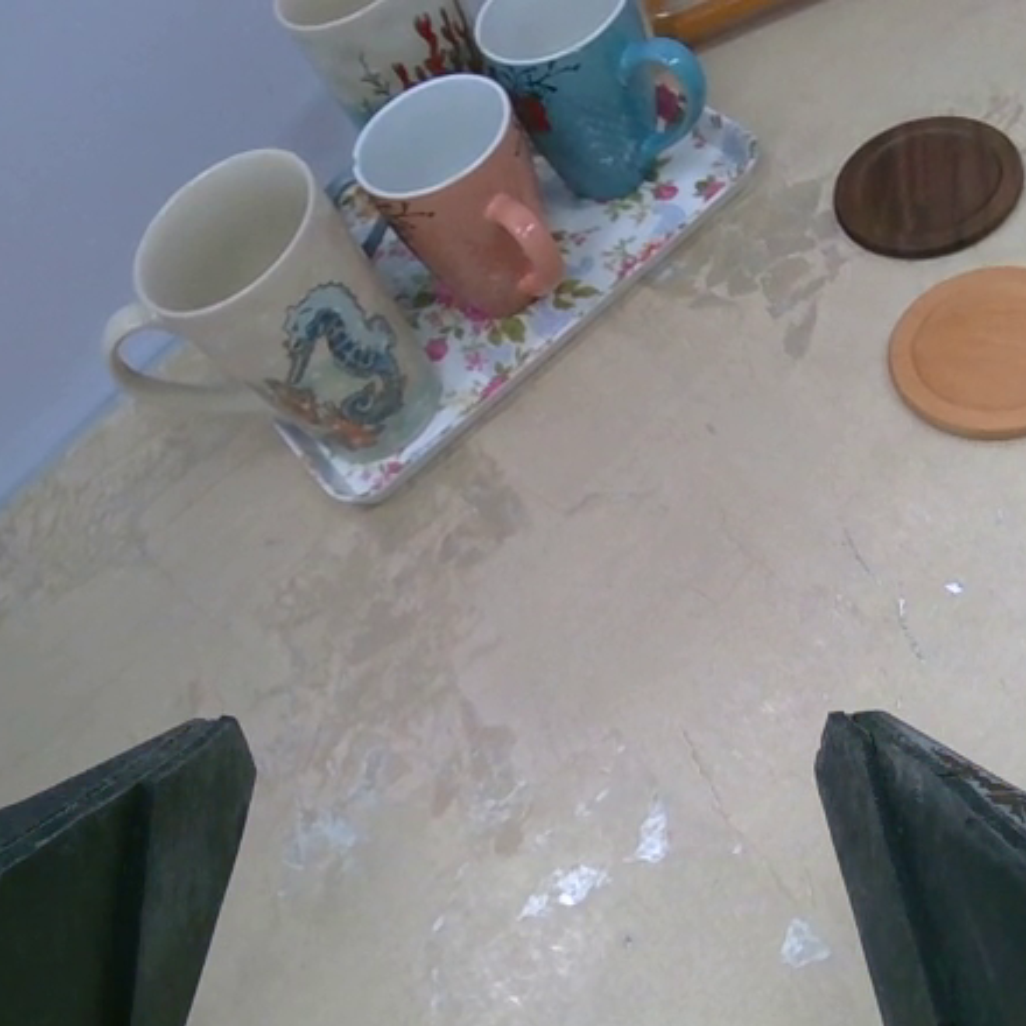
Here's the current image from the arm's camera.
Question: To end up at the tray at [621, 234], should the cream seahorse cup at [269, 325] be nudged left or right?
Answer: right

Question: Robot gripper fingers open to 2in: is the dark brown coaster at [929, 185] too wide to fit between them? Return a boolean.
Answer: true

Question: Direction check: does moving the tray at [621, 234] to the smooth tan coaster at [999, 339] mean going left or right in the image?
Answer: right

Question: Which way, right or left, should the dark brown coaster at [929, 185] be shifted to be centred horizontally in the image?
Answer: left

